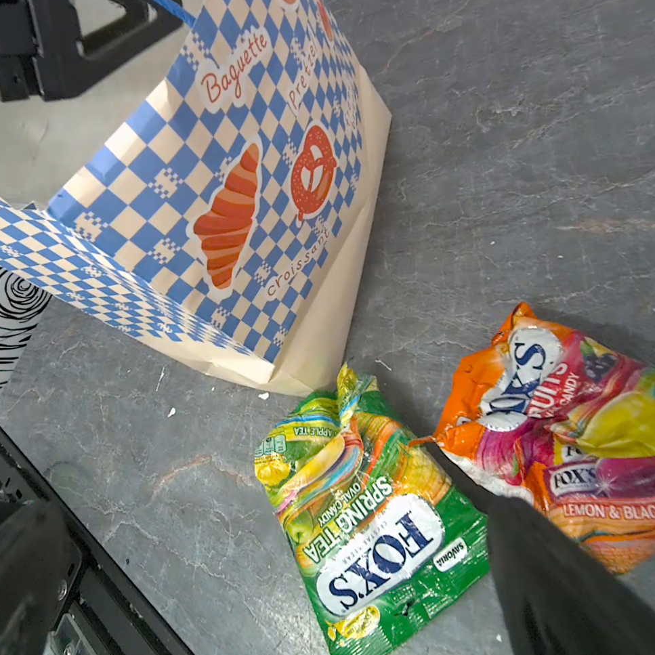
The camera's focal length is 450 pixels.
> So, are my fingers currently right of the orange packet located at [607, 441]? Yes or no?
No
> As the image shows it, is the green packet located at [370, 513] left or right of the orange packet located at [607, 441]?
Left
